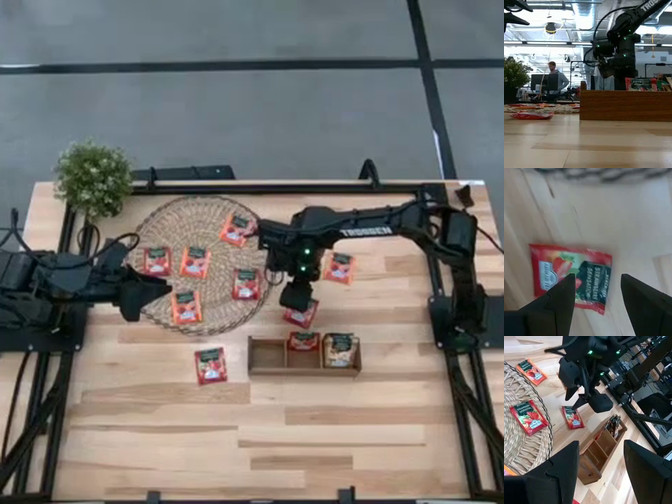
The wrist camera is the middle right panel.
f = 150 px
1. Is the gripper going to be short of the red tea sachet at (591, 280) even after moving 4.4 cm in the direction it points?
no
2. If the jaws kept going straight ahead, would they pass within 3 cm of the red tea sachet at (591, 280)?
yes
